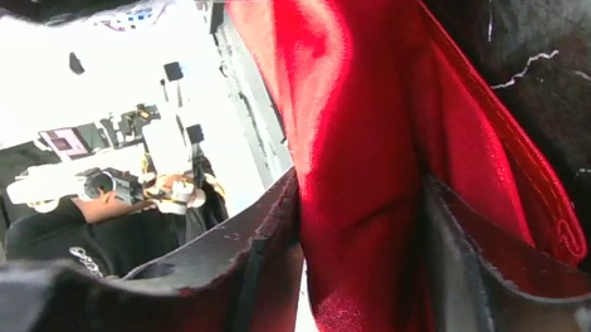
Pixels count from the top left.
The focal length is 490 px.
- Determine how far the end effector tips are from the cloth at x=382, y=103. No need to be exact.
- 4cm
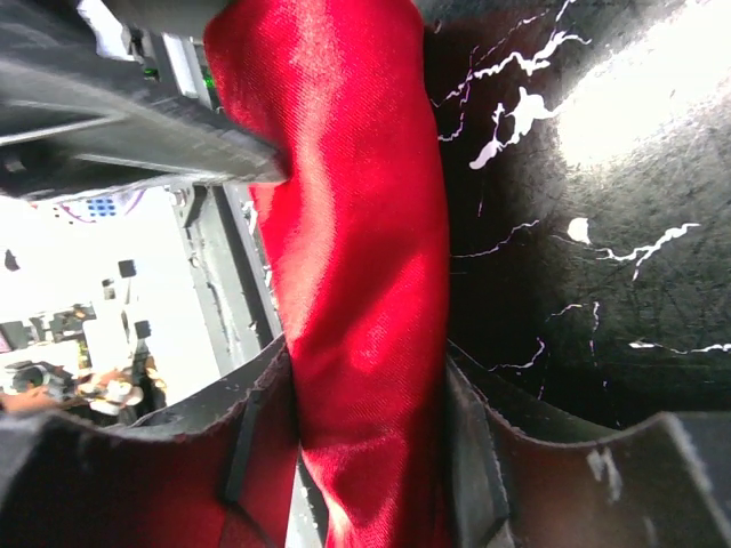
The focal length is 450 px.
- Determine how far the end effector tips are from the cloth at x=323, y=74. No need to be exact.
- 8cm
